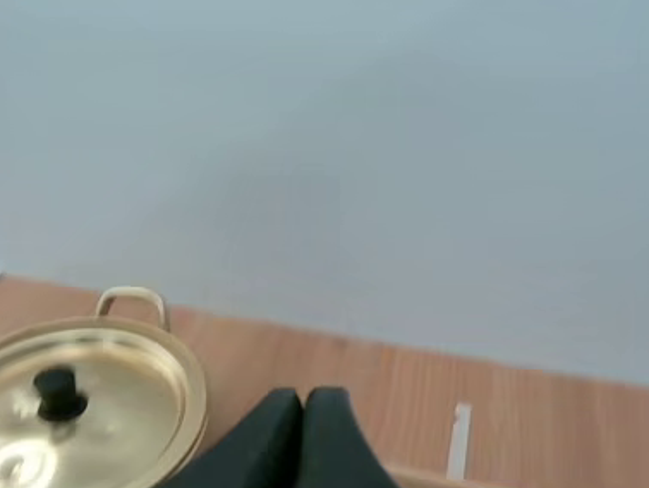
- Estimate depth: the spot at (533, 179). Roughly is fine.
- around 0.46 meters
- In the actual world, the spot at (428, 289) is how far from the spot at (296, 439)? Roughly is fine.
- around 0.44 meters
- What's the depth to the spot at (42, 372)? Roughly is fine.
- around 0.39 meters
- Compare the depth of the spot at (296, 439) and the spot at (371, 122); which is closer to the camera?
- the spot at (296, 439)
